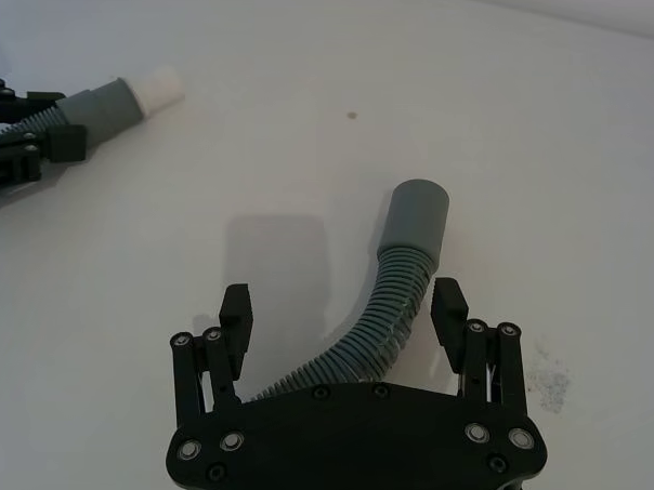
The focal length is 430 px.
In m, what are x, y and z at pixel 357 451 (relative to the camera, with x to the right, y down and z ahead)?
(0.007, 0.049, 0.100)

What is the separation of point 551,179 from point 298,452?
0.19 m

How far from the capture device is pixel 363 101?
24.0cm

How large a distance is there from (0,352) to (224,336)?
100mm

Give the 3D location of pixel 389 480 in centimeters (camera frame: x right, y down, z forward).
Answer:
(1.4, 5.2, 9.4)

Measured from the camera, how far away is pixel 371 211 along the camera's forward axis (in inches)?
8.07

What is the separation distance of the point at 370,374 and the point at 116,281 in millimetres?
117

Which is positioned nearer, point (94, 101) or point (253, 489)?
point (253, 489)

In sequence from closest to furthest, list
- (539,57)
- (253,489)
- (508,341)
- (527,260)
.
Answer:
(253,489) → (508,341) → (527,260) → (539,57)

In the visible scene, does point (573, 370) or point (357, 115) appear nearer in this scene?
point (573, 370)

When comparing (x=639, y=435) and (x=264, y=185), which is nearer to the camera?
(x=639, y=435)

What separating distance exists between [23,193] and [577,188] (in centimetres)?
27.6

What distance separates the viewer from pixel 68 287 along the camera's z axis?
0.604ft

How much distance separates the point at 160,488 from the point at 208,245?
0.321 feet

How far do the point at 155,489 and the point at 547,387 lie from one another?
15.1cm

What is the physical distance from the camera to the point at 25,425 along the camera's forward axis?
0.16 metres

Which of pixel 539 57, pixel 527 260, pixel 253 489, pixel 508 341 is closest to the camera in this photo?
pixel 253 489

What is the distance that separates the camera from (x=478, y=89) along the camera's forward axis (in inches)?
9.71

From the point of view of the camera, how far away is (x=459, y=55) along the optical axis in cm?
26.1

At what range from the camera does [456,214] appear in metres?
0.20

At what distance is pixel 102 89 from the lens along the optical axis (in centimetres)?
22.1

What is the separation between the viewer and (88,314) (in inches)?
7.02

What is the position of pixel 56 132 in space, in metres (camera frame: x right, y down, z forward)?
(-0.131, -0.055, 0.204)
